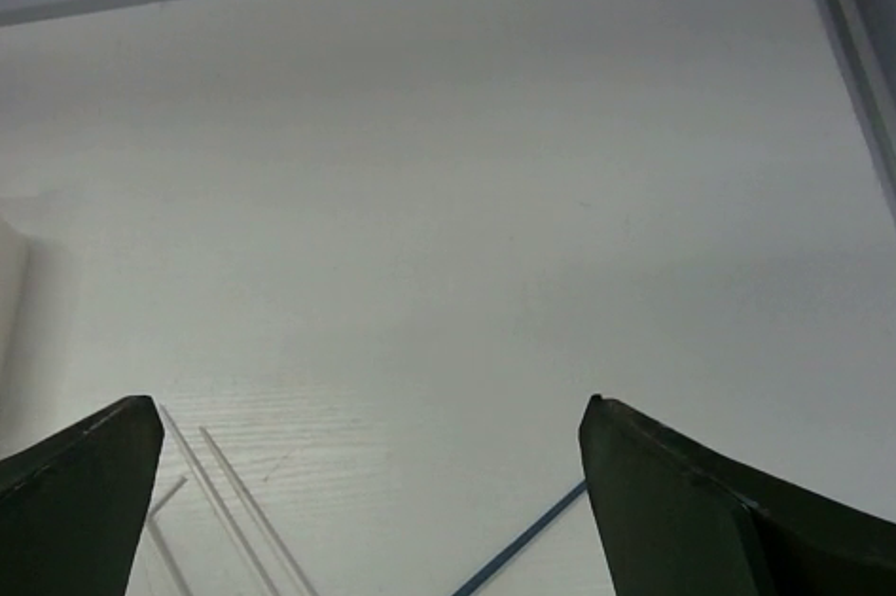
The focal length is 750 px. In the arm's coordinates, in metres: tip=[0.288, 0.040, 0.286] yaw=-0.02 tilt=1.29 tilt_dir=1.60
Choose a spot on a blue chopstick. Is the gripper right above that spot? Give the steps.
Blue chopstick: at (472, 585)
Where the gripper would land: (457, 562)
Gap right in the image: about 0.007 m
Gap up in the image: about -0.012 m
Image right, in the arm's axes = (cos(yaw), sin(yaw)) = (cos(-0.02), sin(-0.02)) = (1.000, -0.020)
Image up, in the arm's axes = (-sin(yaw), cos(yaw)) = (0.020, 1.000)
Move = gap right * image right + gap up * image up = 0.007 * (1.000, -0.020) + (-0.012) * (0.020, 1.000) = (0.007, -0.012) m
Target = tip + move = (0.288, 0.040) + (0.007, -0.012) = (0.295, 0.028) m
Length of the move = sqrt(0.007^2 + (-0.012)^2) = 0.014 m
Lined up (within 0.02 m)? 0.014 < 0.02, so yes
